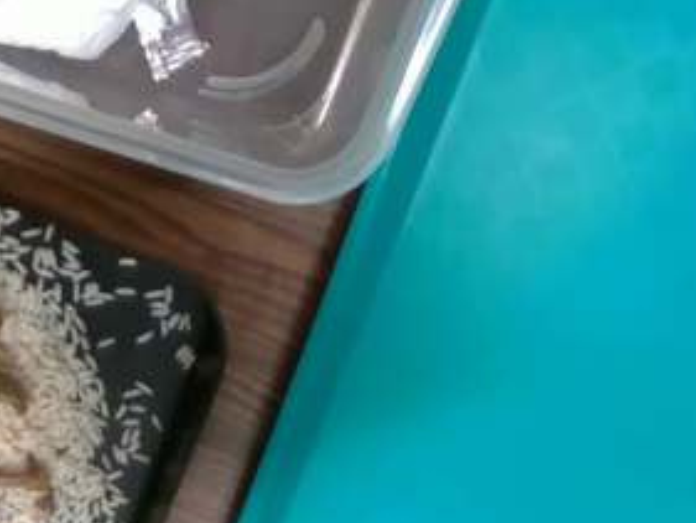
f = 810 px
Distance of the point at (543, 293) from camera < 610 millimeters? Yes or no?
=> Yes
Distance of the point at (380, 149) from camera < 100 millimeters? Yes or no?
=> No
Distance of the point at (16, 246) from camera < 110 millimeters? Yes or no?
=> No
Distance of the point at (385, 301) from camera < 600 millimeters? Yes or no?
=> Yes
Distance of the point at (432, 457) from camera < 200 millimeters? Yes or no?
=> No
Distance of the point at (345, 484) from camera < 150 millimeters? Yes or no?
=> No
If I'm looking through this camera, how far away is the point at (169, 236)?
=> 261 millimeters, roughly.
